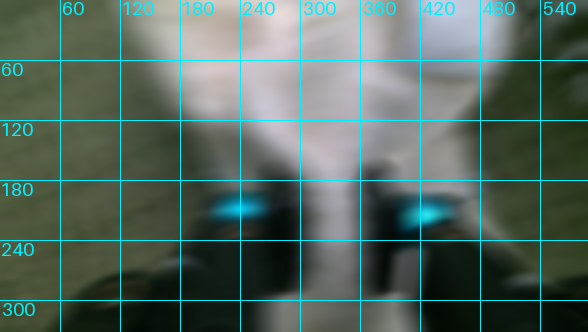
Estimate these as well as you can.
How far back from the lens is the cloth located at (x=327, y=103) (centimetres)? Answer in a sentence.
The cloth located at (x=327, y=103) sits about 9.6 centimeters away.

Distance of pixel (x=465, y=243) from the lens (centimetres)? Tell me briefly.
Close to 6.8 centimeters.

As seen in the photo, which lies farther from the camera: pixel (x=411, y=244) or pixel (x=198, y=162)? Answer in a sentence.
The farther one is pixel (x=198, y=162).

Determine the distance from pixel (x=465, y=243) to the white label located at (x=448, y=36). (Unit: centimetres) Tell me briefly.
Around 6.1 centimeters.

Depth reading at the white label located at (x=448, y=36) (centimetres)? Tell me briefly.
Approximately 9.3 centimeters.

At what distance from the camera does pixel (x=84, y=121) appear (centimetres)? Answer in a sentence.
It's roughly 14.1 centimeters from the lens.

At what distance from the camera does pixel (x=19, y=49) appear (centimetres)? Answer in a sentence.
I'd estimate 14.8 centimeters.

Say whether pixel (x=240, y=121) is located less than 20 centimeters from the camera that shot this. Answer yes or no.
yes

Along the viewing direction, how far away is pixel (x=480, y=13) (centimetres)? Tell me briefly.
9.3 centimeters or so.

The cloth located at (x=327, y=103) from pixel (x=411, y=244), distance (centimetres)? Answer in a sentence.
It's about 4.7 centimeters.

